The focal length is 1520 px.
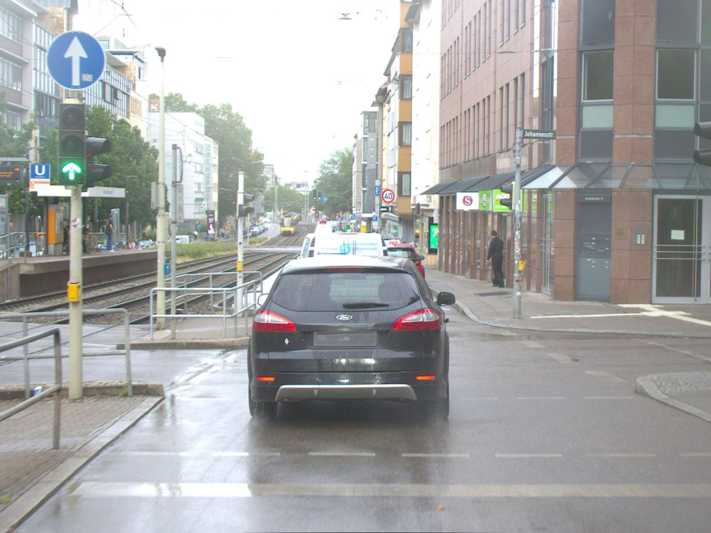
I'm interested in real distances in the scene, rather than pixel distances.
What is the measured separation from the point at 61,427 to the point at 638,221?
23.3m

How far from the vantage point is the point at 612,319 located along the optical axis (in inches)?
1177

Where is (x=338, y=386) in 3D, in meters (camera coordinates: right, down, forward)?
(-0.14, 0.99, 12.62)

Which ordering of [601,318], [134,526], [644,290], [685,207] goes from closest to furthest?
[134,526] < [601,318] < [644,290] < [685,207]

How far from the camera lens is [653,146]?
3455 cm

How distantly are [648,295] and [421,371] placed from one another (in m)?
23.0

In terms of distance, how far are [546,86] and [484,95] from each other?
54.8 ft

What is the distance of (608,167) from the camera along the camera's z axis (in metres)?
35.4

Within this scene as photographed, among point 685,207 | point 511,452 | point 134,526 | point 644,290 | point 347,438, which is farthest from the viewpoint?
point 685,207

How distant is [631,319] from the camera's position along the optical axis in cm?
2992

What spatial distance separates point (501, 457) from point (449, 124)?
217 feet

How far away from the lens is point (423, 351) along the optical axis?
12.7 meters

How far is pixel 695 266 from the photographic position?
3986 centimetres

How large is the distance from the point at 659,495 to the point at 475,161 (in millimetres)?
53335

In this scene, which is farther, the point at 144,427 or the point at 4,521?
the point at 144,427

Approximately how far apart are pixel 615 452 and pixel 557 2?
94.4ft

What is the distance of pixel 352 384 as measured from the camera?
41.1 ft

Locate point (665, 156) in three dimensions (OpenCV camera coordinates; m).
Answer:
(7.03, -2.48, 34.51)

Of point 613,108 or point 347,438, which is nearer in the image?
point 347,438

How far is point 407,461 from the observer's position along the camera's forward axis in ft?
37.3

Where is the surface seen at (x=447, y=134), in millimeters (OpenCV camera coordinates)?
(4661, -6650, 77103)

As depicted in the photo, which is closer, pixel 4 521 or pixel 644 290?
pixel 4 521

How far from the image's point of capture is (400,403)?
12656 mm
